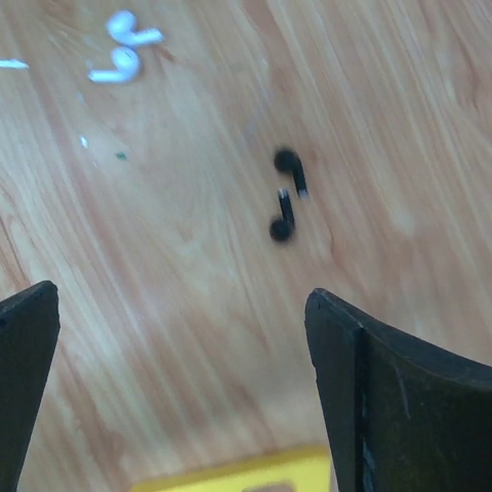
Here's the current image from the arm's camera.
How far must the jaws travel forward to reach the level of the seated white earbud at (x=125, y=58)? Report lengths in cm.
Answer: 16.9 centimetres
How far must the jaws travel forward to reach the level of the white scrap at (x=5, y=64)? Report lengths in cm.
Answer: 17.6 centimetres
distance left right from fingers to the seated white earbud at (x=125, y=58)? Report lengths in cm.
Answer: left by 3.8 centimetres
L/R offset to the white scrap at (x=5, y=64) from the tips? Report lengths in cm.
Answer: left by 11.4 centimetres
